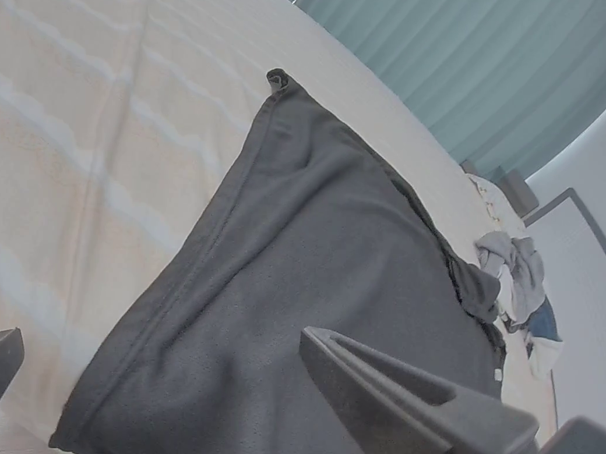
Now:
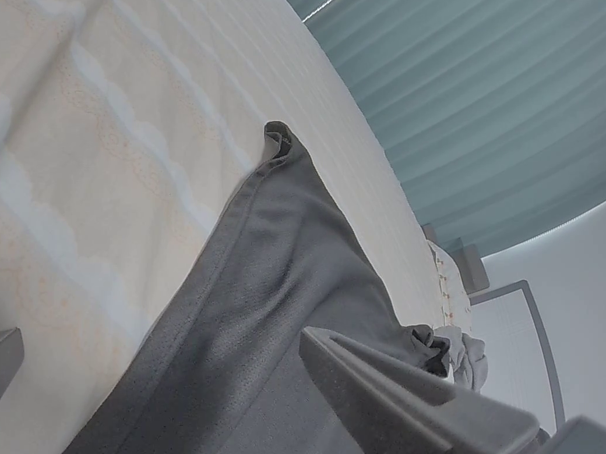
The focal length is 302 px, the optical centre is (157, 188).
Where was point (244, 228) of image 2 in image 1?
[268, 131]
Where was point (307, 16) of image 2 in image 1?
out of view
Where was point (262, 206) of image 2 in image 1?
[278, 120]
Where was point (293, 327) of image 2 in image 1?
[316, 183]
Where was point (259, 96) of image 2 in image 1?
[261, 62]
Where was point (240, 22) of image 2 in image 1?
[235, 15]
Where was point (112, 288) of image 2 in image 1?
[200, 151]
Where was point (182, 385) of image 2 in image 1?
[251, 196]
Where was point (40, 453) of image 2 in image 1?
[185, 220]
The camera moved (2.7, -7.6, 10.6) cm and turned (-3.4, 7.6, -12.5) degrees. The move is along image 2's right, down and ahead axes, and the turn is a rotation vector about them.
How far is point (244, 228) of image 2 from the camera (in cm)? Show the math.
Match in image 1: (268, 131)
Lens distortion: small
Without the rotation = (268, 131) rotated by (3.4, -7.6, 12.5) degrees = (237, 136)
Shift in y = 136 - 228 = -92 px
Pixels from centre = 136 - 188 = -52 px
Depth = (focal length × move down - pixels from centre × move ahead) / shift = (302 × (-7.6) - (-52) × 10.6) / (-92) = (-2295.2 - (-551.2)) / (-92) = -1744 / (-92) = 19.0 cm
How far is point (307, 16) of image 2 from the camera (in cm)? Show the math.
Match in image 1: out of view, so can't triangulate
Depth ≈ 123.7 cm
